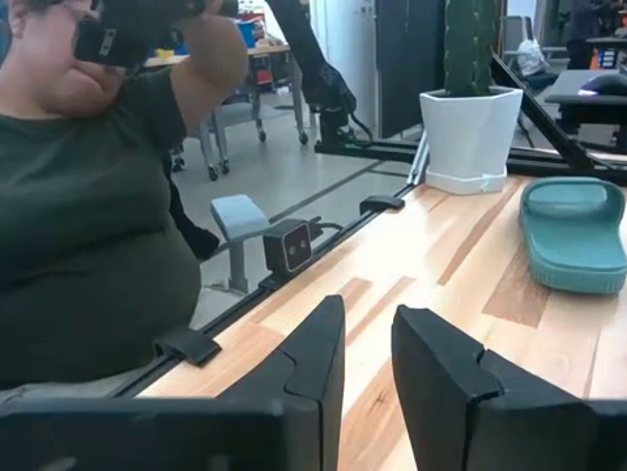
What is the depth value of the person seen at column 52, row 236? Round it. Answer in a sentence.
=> The person seen at column 52, row 236 sits 47cm from the camera.
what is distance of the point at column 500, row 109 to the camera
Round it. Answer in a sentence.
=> Measured from the camera, the point at column 500, row 109 is 57cm away.
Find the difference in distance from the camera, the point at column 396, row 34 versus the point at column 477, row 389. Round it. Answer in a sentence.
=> The distance from the camera to the point at column 396, row 34 exceeds that to the point at column 477, row 389 by 332cm.
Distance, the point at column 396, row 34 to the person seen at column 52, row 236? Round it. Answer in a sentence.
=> The actual distance between the point at column 396, row 34 and the person seen at column 52, row 236 is close to 346cm.
